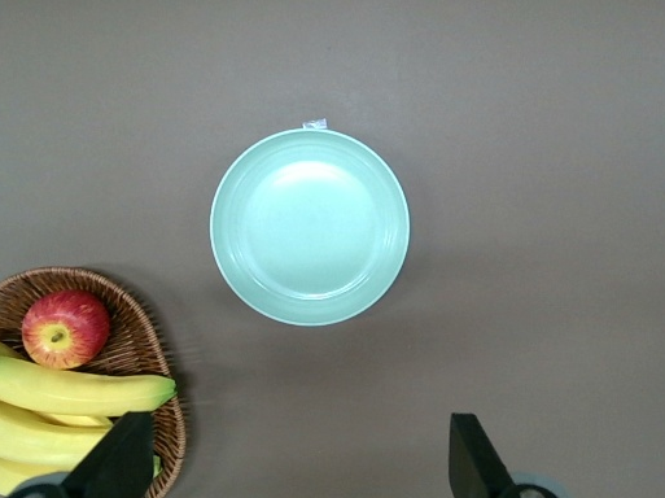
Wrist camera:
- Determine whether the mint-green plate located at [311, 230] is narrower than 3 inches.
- No
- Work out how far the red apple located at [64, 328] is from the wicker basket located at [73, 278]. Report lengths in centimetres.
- Around 5.8 centimetres.
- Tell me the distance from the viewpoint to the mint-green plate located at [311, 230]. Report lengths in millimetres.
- Estimated at 517 millimetres.
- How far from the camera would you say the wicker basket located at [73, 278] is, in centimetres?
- I'd say 49.8 centimetres.
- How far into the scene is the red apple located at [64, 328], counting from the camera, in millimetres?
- I'd say 462 millimetres.
